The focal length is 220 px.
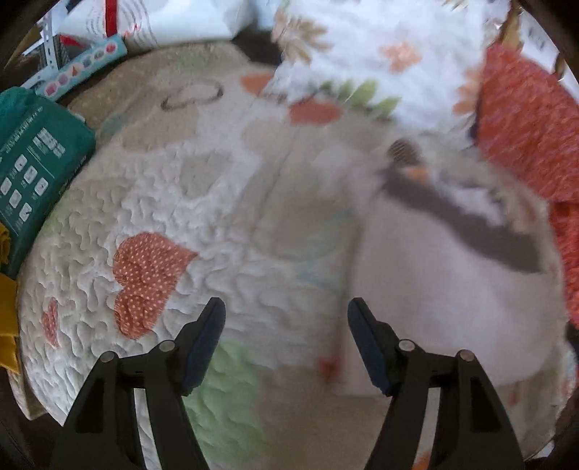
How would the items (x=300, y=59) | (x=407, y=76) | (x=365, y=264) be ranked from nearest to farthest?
1. (x=365, y=264)
2. (x=407, y=76)
3. (x=300, y=59)

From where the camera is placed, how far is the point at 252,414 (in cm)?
11.7

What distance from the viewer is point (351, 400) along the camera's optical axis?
0.427 ft

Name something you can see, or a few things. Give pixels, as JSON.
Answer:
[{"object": "green pack", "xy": [32, 170]}, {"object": "patterned box", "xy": [82, 69]}]

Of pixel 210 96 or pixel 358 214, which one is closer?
pixel 358 214

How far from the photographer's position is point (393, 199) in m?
0.199

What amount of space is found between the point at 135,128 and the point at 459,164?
0.527 metres

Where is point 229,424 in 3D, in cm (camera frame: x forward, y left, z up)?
(11.1, 4.0, -12.6)

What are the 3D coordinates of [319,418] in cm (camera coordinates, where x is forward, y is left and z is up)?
(12.1, -2.3, -12.6)

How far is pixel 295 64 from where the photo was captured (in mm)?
292

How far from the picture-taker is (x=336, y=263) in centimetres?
19.1

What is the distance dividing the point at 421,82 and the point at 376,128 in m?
0.129

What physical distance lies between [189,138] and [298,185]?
0.492ft

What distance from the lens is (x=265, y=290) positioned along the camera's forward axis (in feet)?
0.557

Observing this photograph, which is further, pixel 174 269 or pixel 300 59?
pixel 300 59

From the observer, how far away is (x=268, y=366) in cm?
13.8

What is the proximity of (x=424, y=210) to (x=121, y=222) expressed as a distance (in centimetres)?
30.6

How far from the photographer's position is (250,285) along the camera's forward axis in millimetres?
170
